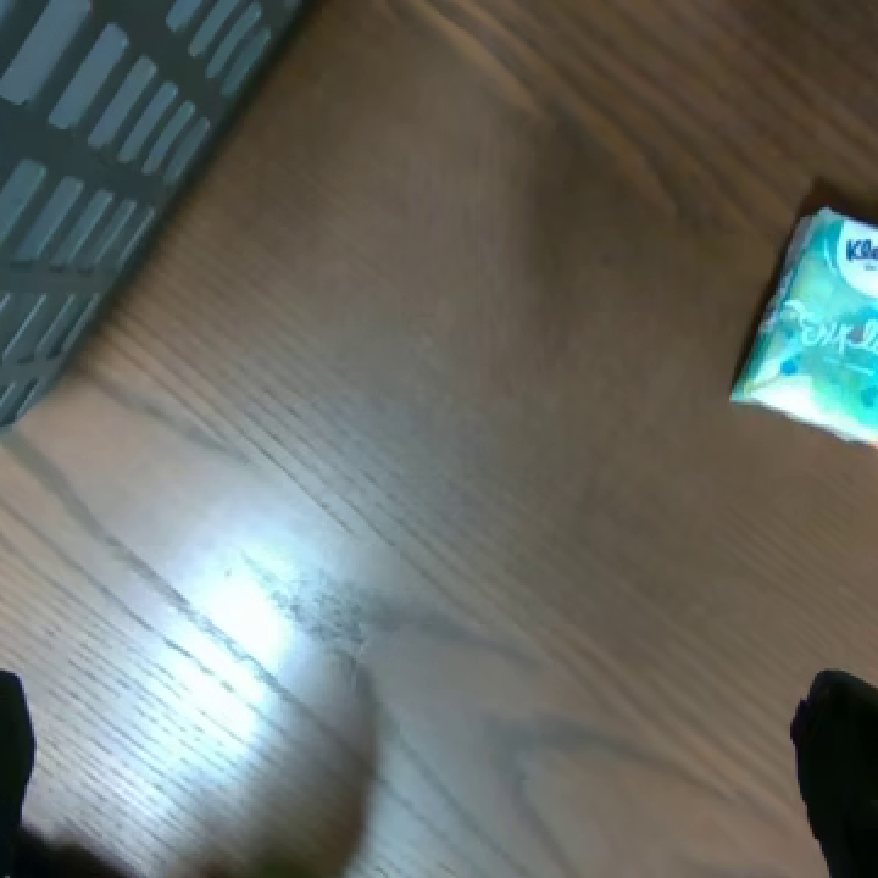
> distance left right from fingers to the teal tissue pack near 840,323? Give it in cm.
15.7 right
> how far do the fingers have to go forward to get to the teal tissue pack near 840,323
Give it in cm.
20.3
